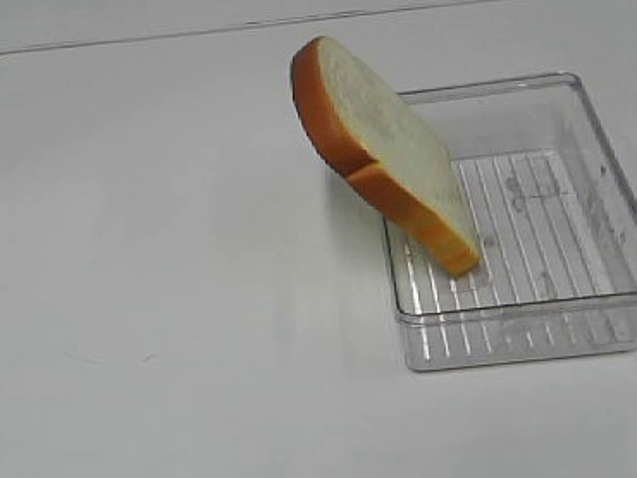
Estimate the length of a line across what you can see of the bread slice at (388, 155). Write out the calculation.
Real size ≈ 14.5 cm
Edge pixels: (293, 60), (479, 246)
Apparent size = √((479 - 293)² + (246 - 60)²) = 263 px
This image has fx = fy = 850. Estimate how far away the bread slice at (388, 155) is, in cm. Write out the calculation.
Depth = focal length · real size / apparent size = 850 · 14.5 / 263 = 46.9 cm
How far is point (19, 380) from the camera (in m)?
0.471
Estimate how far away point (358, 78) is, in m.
0.464
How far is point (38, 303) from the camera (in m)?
0.508
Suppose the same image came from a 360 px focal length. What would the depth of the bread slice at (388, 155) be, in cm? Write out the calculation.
Depth = focal length · real size / apparent size = 360 · 14.5 / 263 = 19.8 cm
